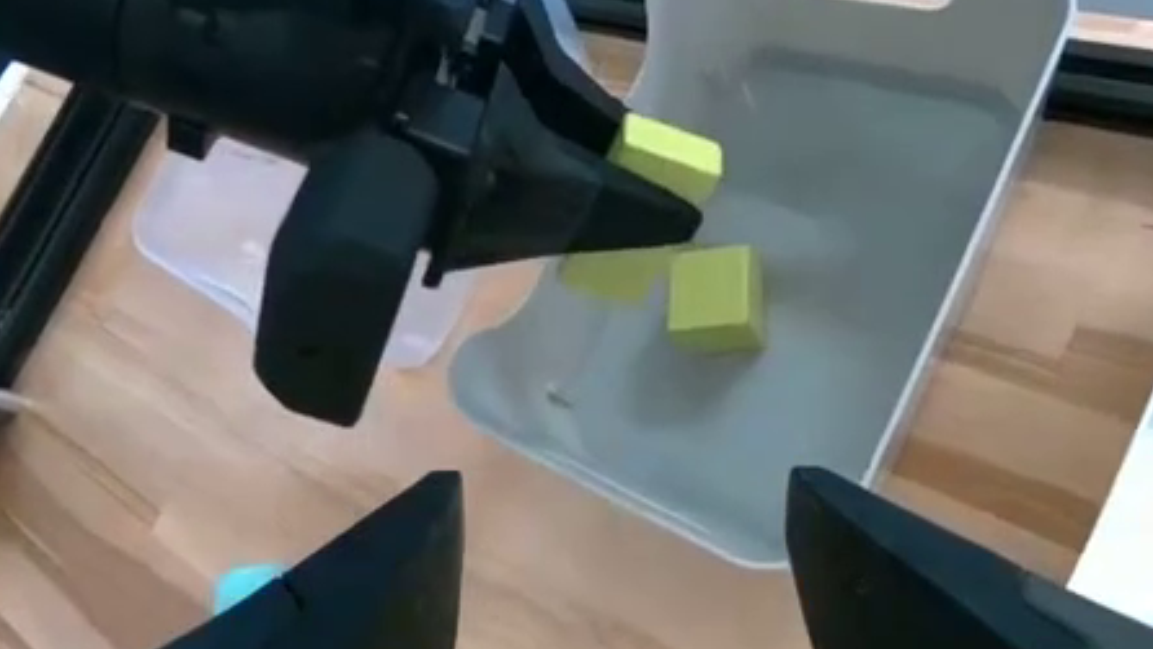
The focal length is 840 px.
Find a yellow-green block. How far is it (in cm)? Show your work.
Position in the image: (714, 296)
Edge pixels: (716, 249), (716, 350)
Apparent size = 350 − 249 = 101 px
Physical size ≈ 3.8 cm
Distance = focal length × physical size ÷ apparent size = 840 × 3.8 ÷ 101 = 31.6 cm
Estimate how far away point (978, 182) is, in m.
0.304
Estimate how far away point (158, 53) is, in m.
0.184
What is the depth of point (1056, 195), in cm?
29.5
